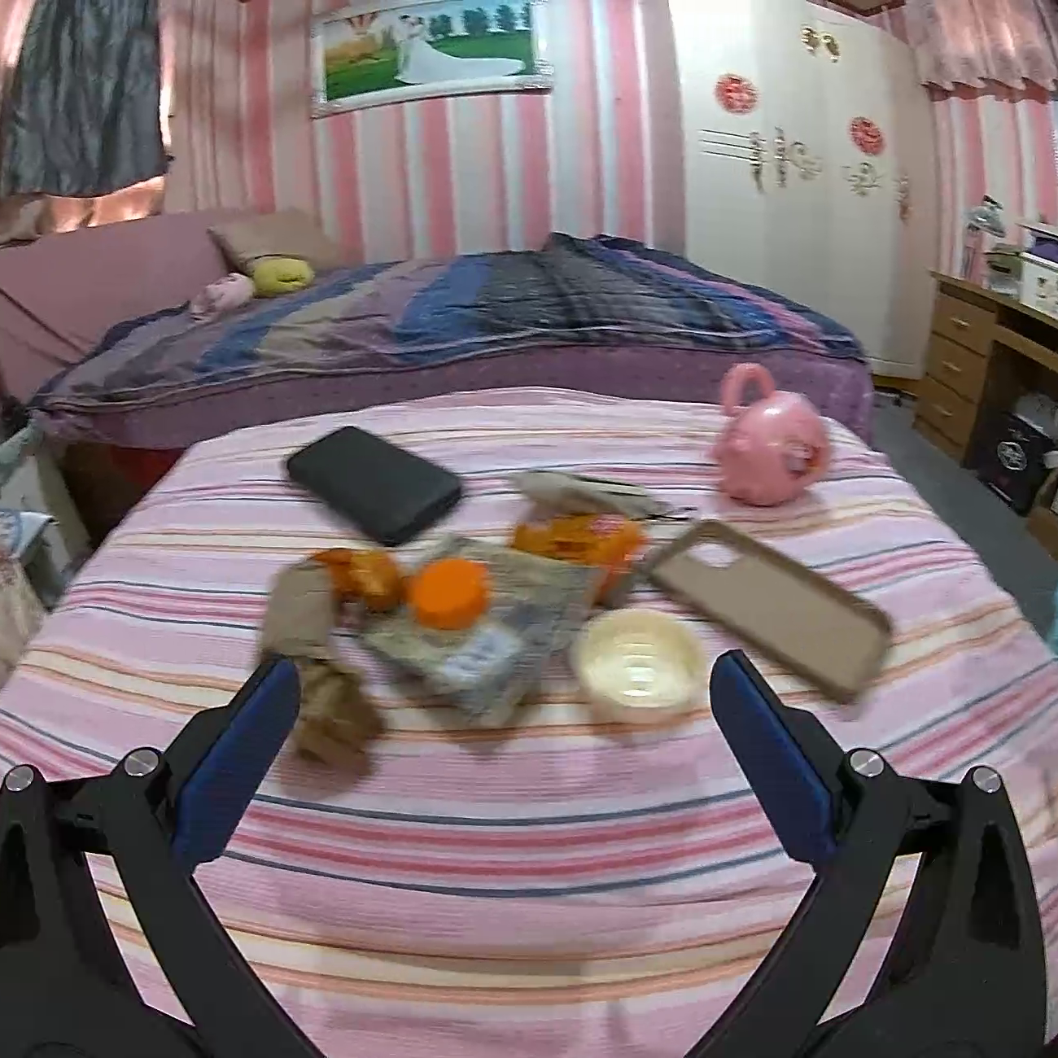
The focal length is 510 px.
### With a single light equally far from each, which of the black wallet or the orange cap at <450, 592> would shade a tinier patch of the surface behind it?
The orange cap

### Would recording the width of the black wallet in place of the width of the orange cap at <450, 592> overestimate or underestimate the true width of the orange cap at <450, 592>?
Overestimate

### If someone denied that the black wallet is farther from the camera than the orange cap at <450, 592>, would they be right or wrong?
Wrong

